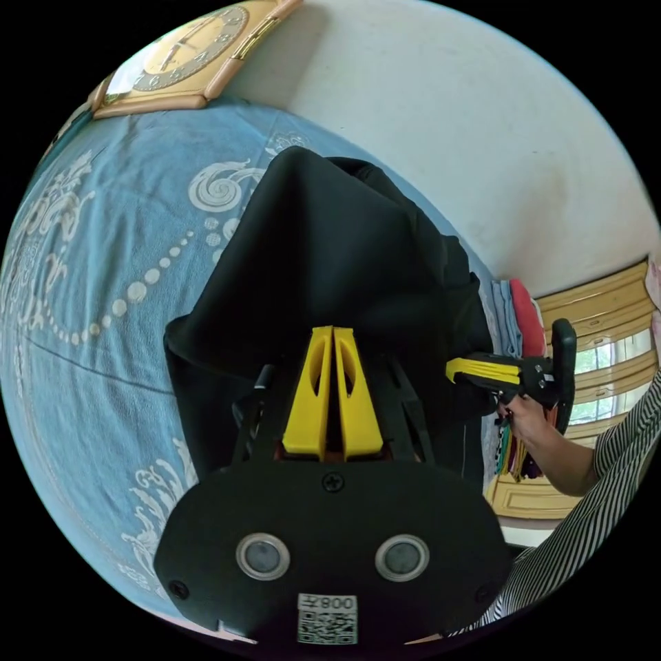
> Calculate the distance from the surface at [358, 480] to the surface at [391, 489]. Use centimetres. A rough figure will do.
About 1 cm, straight-line.
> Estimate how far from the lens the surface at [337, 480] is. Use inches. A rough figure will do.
2 in or so.
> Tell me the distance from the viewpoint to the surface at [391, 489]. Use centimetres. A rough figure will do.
It's 4 cm away.
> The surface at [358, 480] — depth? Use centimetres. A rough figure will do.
Its depth is about 5 cm.
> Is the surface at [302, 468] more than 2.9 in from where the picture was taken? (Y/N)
N
